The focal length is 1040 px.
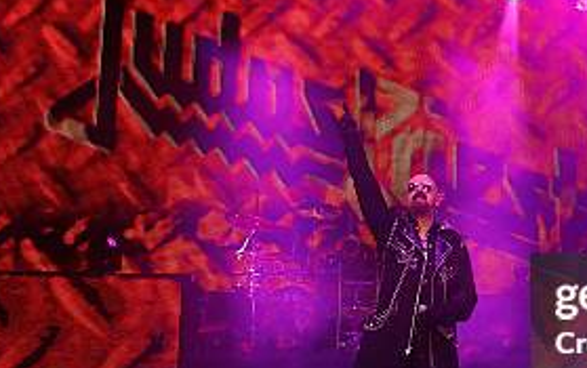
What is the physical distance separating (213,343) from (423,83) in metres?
2.68

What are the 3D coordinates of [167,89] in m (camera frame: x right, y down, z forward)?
(-1.00, -0.76, 8.50)

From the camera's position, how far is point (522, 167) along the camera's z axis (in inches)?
329

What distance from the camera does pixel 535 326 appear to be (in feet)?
26.0

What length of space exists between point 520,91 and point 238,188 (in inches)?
95.7

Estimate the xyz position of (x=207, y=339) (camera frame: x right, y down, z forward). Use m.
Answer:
(-0.63, 1.16, 7.88)

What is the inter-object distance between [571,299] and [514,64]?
1989mm

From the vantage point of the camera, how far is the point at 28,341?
753 cm

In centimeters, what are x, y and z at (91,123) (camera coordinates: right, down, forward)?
(-157, -48, 842)

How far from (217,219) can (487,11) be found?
2.81 metres

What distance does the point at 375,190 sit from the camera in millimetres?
4852

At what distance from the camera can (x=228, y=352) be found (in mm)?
7782

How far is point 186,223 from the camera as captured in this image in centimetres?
823

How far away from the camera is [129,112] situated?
8445 mm

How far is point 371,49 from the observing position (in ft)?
28.1

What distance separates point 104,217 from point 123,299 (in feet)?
2.96

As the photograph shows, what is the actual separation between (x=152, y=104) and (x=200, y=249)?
1239mm

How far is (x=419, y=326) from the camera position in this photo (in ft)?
15.4
